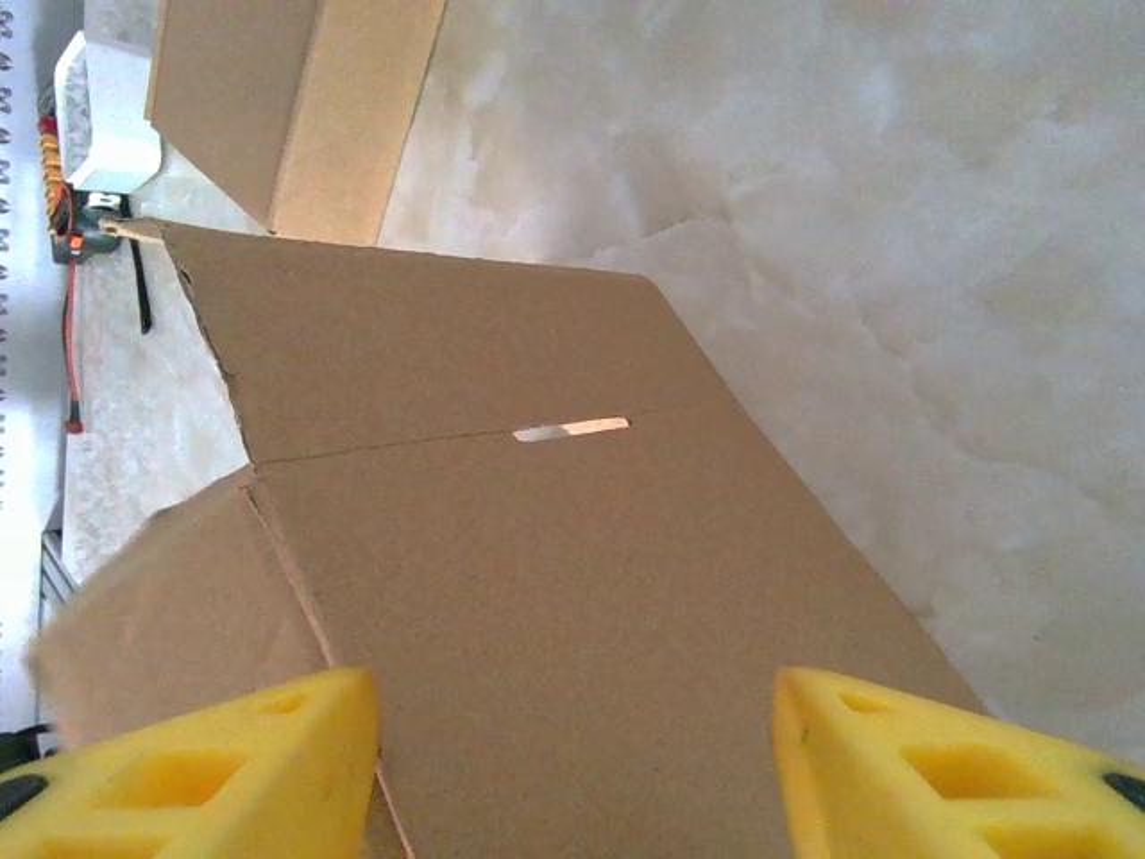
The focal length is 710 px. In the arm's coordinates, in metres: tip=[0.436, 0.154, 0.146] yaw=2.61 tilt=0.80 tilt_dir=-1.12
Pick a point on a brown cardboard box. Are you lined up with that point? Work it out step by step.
Brown cardboard box: at (575, 609)
Where the gripper would land, going straight down: (885, 551)
Offset right in the image ≈ -0.020 m
Offset up in the image ≈ 0.004 m
Image right, in the arm's axes = (cos(yaw), sin(yaw)) = (cos(2.61), sin(2.61)) = (-0.862, 0.507)
Image up, in the arm's axes = (-sin(yaw), cos(yaw)) = (-0.507, -0.862)
Move = offset right × image right + offset up × image up = -0.020 × (-0.862, 0.507) + 0.004 × (-0.507, -0.862) = (0.015, -0.014) m
Target = tip + move = (0.436, 0.154) + (0.015, -0.014) = (0.451, 0.140) m
Length of the move = √(0.015² + (-0.014)²) = 0.021 m
Lined up (within 0.02 m)? 0.021 ≥ 0.02, so no
